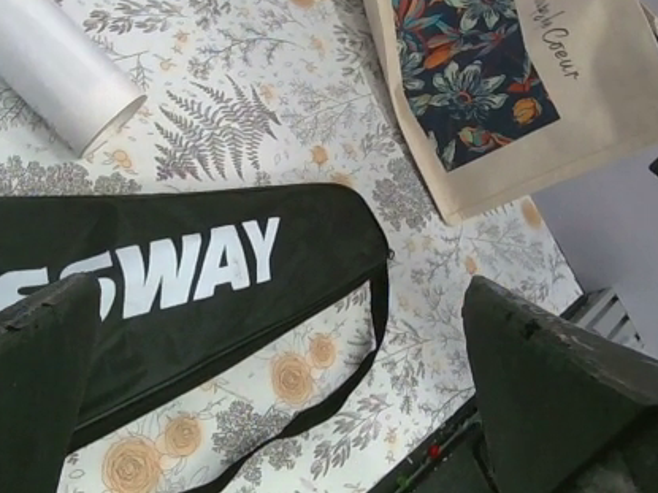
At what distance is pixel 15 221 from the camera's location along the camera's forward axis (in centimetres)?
37.5

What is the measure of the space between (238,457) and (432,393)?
0.219 metres

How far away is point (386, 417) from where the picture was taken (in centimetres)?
55.2

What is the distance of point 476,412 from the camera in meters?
0.629

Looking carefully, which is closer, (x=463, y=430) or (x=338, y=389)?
(x=338, y=389)

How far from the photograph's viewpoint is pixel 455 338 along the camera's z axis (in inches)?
25.47

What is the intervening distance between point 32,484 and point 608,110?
2.001 feet

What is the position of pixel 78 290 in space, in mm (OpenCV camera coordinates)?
(-55, 10, 132)

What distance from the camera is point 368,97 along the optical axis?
70.0cm

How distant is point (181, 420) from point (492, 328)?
34.6 centimetres

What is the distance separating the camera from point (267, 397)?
0.482 m

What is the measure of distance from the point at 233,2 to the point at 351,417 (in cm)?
41.9

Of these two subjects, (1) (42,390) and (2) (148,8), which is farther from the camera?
(2) (148,8)

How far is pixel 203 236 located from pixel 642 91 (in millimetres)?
424

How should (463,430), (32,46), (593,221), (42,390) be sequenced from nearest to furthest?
1. (42,390)
2. (32,46)
3. (463,430)
4. (593,221)

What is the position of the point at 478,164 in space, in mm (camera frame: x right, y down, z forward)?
(159, -90, 674)

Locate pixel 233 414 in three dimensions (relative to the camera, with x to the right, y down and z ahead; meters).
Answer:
(-0.071, 0.123, 0.459)

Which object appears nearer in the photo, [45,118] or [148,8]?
[45,118]

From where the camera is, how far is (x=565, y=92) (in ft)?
2.004

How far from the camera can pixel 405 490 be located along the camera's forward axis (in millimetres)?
537

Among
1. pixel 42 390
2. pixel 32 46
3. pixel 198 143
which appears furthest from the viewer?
pixel 198 143

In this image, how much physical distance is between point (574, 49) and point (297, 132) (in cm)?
27.8

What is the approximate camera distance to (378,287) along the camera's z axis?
23.42 inches
